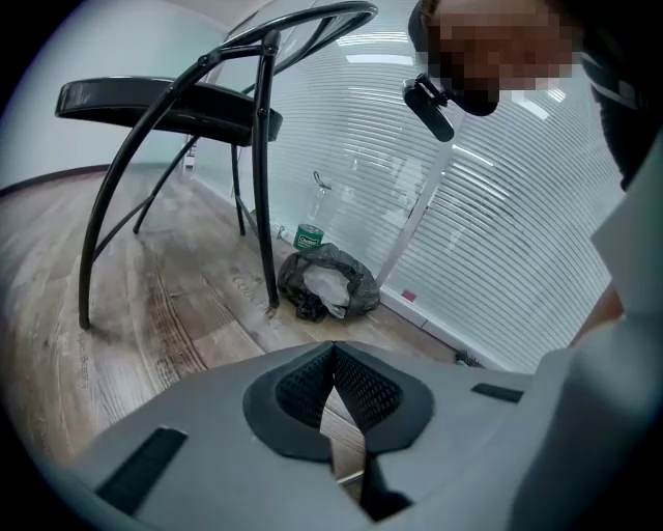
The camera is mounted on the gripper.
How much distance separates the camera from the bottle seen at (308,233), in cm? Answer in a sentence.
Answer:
The bottle seen at (308,233) is at a depth of 49 cm.
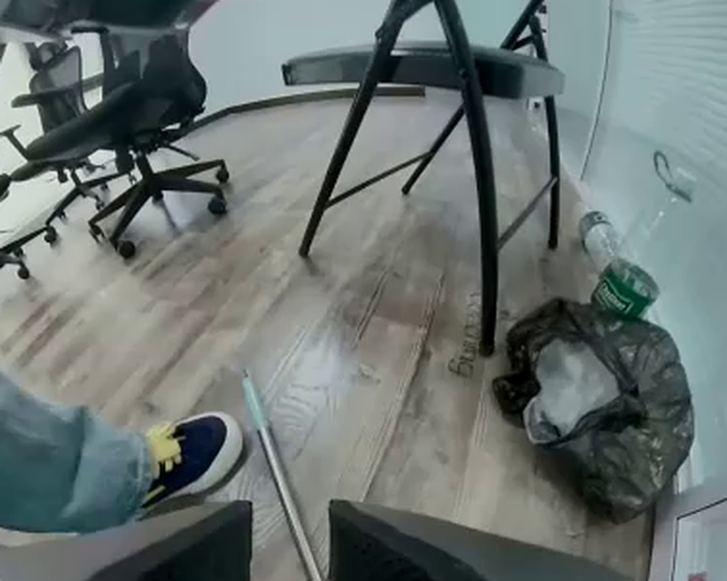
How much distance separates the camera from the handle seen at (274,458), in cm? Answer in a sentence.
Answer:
The handle seen at (274,458) is at a depth of 34 cm.
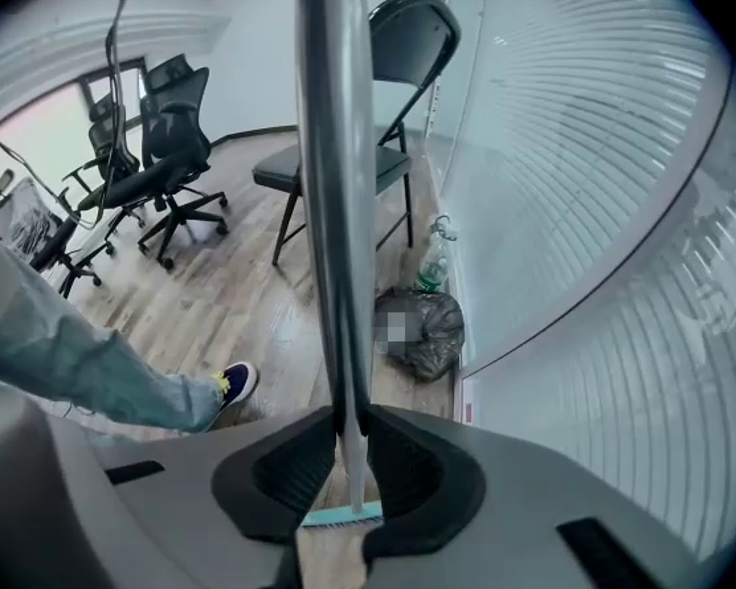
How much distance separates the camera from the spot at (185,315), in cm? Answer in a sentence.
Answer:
The spot at (185,315) is at a depth of 65 cm.
